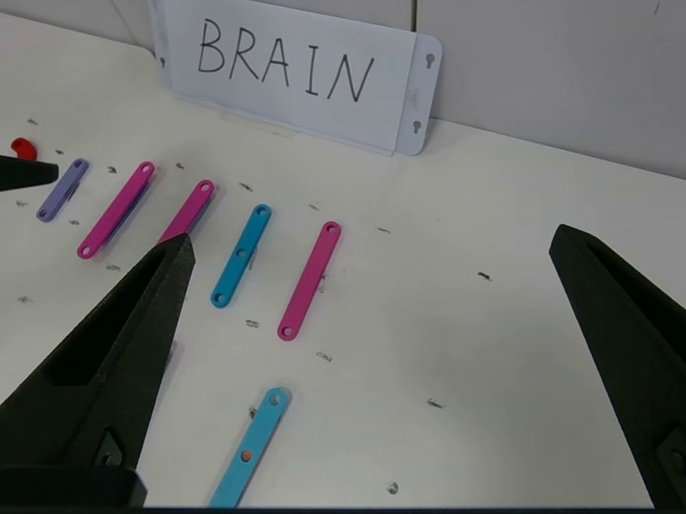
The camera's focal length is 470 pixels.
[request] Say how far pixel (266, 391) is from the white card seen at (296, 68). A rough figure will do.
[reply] About 334 mm.
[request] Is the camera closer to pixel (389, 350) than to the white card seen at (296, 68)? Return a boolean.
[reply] True
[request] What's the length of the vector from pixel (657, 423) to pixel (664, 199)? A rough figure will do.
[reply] About 448 mm.
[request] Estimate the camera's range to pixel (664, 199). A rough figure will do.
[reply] About 450 mm.
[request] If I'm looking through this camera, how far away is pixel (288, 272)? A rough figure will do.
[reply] About 462 mm.
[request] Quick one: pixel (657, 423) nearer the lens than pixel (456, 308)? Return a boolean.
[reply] True
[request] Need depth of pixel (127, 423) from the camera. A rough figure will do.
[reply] About 93 mm.
